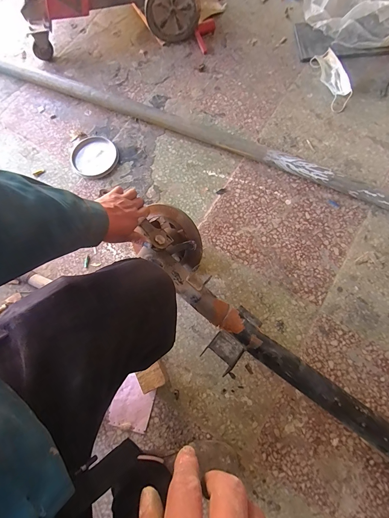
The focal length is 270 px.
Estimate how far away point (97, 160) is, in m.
0.840
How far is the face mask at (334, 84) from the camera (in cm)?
89.9
